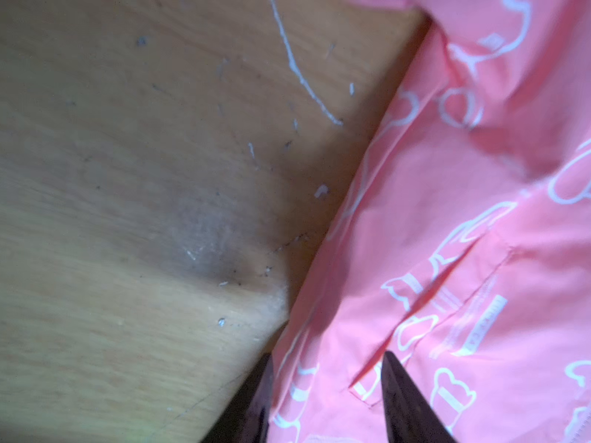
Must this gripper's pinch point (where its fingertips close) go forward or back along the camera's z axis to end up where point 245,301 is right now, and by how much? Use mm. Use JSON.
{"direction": "forward", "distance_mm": 31}

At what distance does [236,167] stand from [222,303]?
0.063 meters

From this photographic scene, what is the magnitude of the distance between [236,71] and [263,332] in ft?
0.373

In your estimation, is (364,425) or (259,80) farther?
(364,425)

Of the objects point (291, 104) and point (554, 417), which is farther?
point (554, 417)

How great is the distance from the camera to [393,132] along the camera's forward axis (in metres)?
0.097

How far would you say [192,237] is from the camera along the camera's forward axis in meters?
0.115

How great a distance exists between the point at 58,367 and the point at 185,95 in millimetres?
137

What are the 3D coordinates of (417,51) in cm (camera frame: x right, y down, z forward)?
(4.9, -6.4, 9.5)

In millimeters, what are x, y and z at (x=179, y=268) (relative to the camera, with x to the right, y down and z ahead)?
(-52, 20, 119)

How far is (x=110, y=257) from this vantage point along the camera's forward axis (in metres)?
0.116

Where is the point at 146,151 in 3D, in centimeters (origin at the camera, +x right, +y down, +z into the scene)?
(-5.9, -2.6, 10.4)

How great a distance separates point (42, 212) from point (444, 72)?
0.550ft

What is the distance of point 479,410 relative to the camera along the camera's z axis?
0.135 m

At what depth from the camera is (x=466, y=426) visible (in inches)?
5.46

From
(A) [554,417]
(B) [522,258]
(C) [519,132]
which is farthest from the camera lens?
(A) [554,417]

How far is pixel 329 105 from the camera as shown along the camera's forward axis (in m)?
0.102

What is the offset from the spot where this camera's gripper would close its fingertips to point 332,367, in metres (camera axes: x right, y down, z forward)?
(0.011, 0.021, 0.034)

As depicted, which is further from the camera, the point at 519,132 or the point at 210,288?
the point at 210,288

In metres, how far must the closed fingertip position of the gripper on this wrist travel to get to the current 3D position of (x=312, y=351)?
0.025

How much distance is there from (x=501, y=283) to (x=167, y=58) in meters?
0.172

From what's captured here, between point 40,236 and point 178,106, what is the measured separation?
7.7 centimetres

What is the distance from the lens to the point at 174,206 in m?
0.111

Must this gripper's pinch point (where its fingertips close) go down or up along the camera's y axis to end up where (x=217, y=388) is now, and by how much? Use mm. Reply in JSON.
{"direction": "down", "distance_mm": 36}

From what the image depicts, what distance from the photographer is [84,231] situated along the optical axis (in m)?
0.112

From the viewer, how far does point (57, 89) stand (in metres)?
0.097

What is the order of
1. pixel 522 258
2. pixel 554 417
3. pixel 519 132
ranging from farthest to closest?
1. pixel 554 417
2. pixel 522 258
3. pixel 519 132
